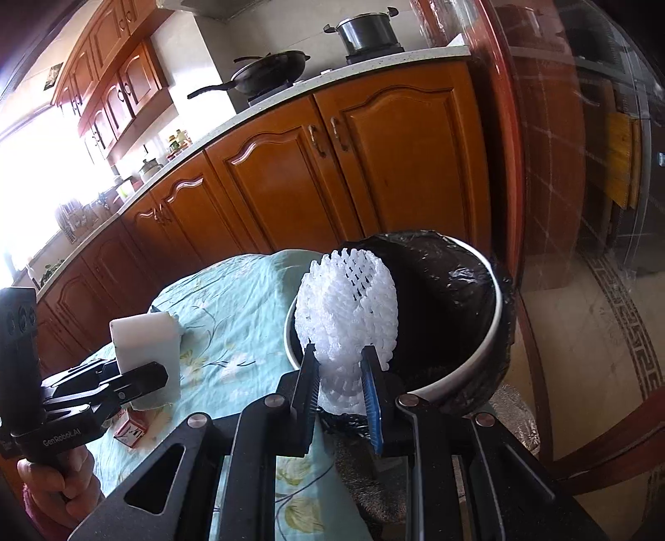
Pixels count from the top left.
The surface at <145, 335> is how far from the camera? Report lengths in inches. I'd estimate 5.0 in.
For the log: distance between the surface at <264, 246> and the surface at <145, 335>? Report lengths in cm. About 93.3 cm apart.
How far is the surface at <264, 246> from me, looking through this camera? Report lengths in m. I'd say 1.021 m.
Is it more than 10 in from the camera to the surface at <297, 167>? yes
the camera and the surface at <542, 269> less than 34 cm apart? no
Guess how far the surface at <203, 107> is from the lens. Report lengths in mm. The depth is 885 mm.
